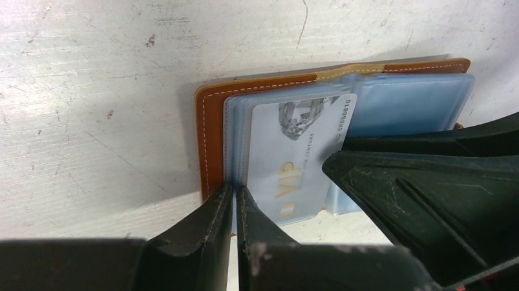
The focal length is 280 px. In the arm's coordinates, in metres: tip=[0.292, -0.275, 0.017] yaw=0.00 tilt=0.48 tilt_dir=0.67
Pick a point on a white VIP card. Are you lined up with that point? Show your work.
White VIP card: pixel (298, 127)
Spot straight below the gripper: (228, 179)
Gap right in the picture ~ 0.032 m
Gap up in the picture ~ 0.034 m
Picture right, in the arm's axes = (cos(yaw), sin(yaw)) = (cos(0.00), sin(0.00)) = (1.000, 0.000)
Picture up, in the arm's axes = (-sin(yaw), cos(yaw)) = (0.000, 1.000)
Move = gap right * picture right + gap up * picture up = 0.032 * (1.000, 0.000) + 0.034 * (0.000, 1.000) = (0.032, 0.034) m
Goal = tip + move = (0.292, -0.275) + (0.032, 0.034) = (0.324, -0.241) m
Distance to move = sqrt(0.032**2 + 0.034**2) = 0.047 m
Lined up (within 0.02 m)? 0.047 >= 0.02, so no
